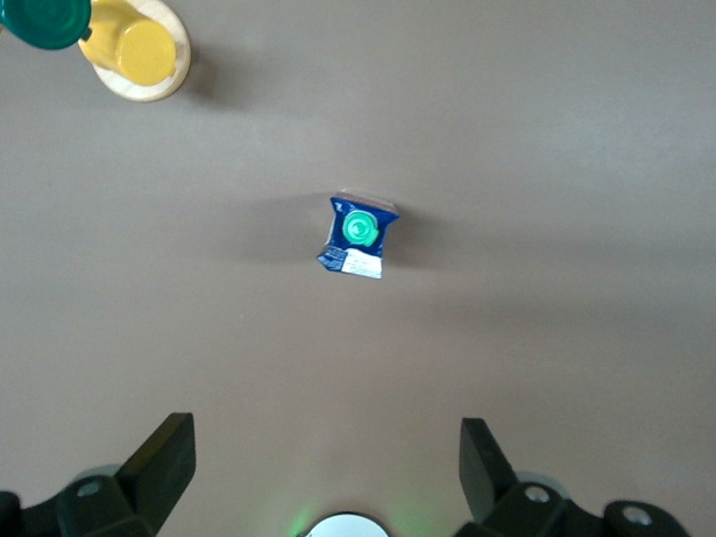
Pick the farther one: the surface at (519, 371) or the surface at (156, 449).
I'd go with the surface at (519, 371).
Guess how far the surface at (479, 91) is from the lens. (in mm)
The camera is 602 millimetres from the surface at (479, 91).
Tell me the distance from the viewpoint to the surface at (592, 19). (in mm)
I'd estimate 581 millimetres.
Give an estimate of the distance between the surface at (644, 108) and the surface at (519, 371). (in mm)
Estimated: 402 millimetres.
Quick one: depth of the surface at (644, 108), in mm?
Around 602 millimetres.
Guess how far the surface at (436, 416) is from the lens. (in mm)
Roughly 700 millimetres from the viewpoint.
